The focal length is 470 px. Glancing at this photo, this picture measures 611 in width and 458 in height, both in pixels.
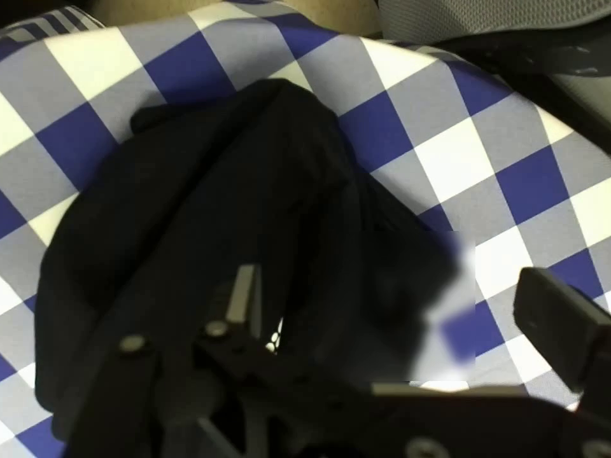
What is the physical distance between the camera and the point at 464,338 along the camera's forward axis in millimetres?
370

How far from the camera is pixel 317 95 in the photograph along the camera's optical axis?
0.301 meters

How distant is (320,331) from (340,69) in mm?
163

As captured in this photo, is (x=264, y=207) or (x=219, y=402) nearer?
(x=219, y=402)

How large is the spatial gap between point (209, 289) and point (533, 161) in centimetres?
23.6

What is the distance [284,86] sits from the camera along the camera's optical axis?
0.908ft

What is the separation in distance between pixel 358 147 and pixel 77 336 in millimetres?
213

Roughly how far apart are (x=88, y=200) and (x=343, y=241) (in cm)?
15.2

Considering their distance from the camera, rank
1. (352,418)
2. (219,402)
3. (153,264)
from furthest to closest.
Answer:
(153,264) > (219,402) > (352,418)

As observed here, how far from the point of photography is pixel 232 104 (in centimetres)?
27.2

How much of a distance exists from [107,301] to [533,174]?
0.295 m

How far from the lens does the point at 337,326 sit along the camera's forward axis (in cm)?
27.0

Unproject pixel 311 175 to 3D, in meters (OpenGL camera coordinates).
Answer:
(0.004, 0.032, -0.280)

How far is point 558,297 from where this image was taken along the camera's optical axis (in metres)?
0.138

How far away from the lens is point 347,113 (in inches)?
12.05

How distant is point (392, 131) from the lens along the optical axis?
1.026ft

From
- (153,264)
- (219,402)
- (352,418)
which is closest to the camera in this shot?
(352,418)

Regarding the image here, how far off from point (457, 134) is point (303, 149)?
0.112 m

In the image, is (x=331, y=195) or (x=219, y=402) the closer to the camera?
(x=219, y=402)

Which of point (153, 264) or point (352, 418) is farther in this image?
point (153, 264)

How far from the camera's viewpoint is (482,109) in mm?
311

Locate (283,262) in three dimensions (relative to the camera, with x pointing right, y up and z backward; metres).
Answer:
(-0.013, -0.020, -0.278)

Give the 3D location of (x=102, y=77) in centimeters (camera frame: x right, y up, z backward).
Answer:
(-12.6, 9.4, -28.8)
